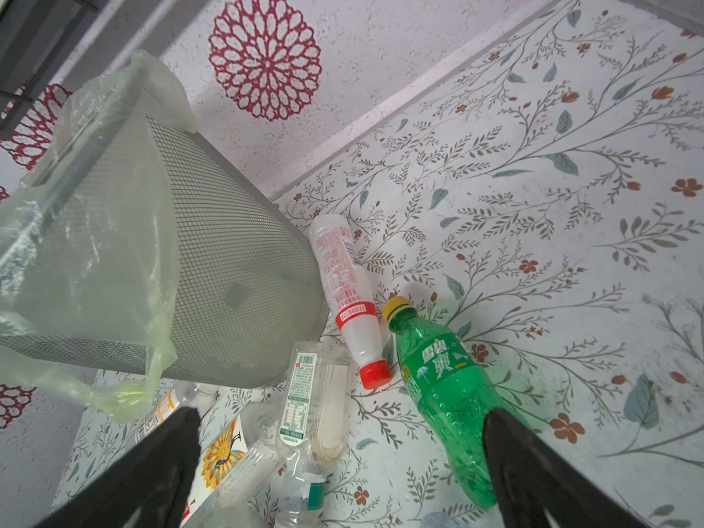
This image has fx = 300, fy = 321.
A caption banner slides in from one edge of the photo. From which edge, bottom or top, must it come to cover the cap at (377, 376) before the white bottle at (347, 288)?
[1] top
[2] bottom
2
If you index the photo as a matrix with rows counted from the top, does the white bottle at (347, 288) sit in a later row than the green bottle at (447, 382)?
[1] no
[2] yes
1
Suppose the green bottle at (447, 382) was the goal and the gripper had been traveling to the left as the camera sees it. Has it overshot or stopped short?
[1] stopped short
[2] overshot
2
Pulled directly away from the camera, would the white bottle at (347, 288) lead the way ahead of the green bottle at (447, 382)?
[1] no
[2] yes
2
